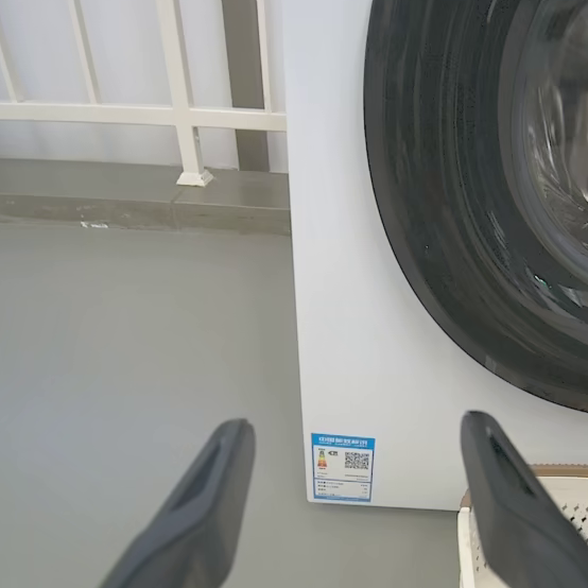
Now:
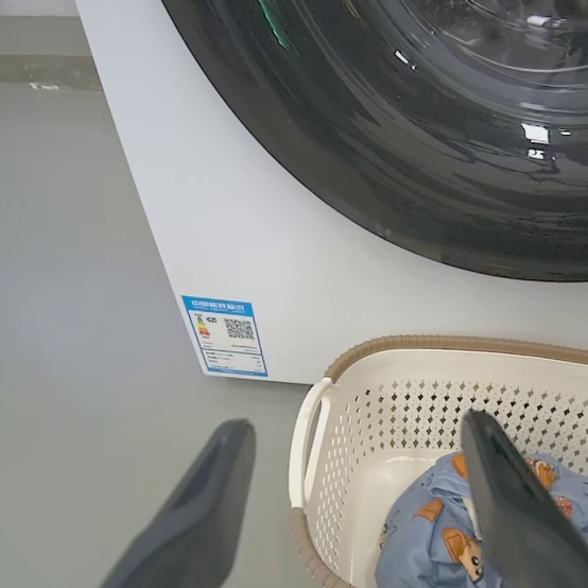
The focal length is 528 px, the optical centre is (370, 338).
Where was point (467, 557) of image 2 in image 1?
out of view
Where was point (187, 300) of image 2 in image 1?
[315, 437]
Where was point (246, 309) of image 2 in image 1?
[369, 443]
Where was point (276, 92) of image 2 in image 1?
[454, 279]
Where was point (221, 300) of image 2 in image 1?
[347, 437]
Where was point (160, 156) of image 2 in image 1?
[330, 321]
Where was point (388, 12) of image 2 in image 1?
[534, 218]
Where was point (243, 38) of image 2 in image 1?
[437, 242]
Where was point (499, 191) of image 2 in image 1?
out of view
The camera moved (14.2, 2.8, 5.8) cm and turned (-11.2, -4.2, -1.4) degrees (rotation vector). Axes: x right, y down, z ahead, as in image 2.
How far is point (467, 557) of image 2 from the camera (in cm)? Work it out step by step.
Same point in image 1: out of view, so can't triangulate
Depth: about 36.4 cm
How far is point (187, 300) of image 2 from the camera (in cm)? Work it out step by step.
Same point in image 1: (315, 437)
Lens distortion: small
Without the rotation = (315, 437) rotated by (11.2, 4.2, 1.4) degrees = (354, 332)
Shift in x = 354 - 187 = 167 px
Pixels from centre = 354 - 370 = -16 px
Depth = (focal length * move right - pixels from centre * move ahead) / shift = (528 * 14.2 - (-16) * 5.8) / 167 = (7497.6 - (-92.8)) / 167 = 7590.4 / 167 = 45.5 cm
